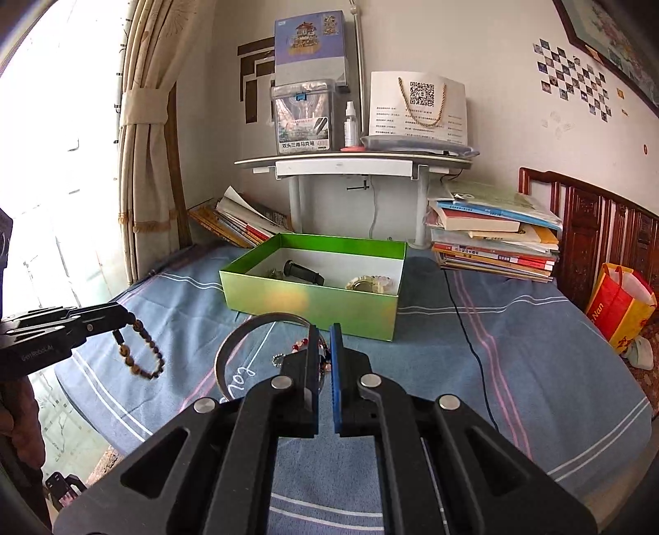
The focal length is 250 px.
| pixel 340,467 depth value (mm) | 172 |
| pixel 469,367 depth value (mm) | 260 |
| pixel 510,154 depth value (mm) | 542 |
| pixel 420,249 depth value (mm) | 617 |
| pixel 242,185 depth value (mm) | 764 |
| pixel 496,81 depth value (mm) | 461 |
